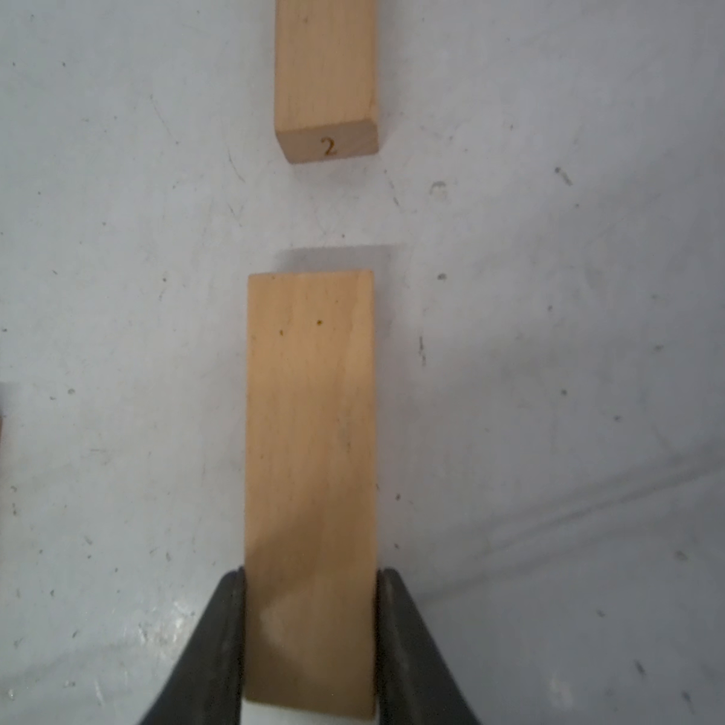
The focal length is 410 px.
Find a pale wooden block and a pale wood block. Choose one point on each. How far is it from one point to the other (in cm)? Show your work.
Pale wooden block: pixel (324, 31), depth ≈ 9.6 cm
Pale wood block: pixel (309, 313), depth ≈ 9.2 cm
Offset in the image plane ≈ 6.2 cm
Depth offset = 9.6 - 9.2 = 0.4 cm
Distance = sqrt(offset in the image plane^2 + depth offset^2) = sqrt(6.2^2 + 0.4^2) = 6.2 cm
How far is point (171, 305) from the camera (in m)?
0.115
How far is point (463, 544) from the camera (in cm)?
9.6
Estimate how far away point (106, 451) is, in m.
0.116
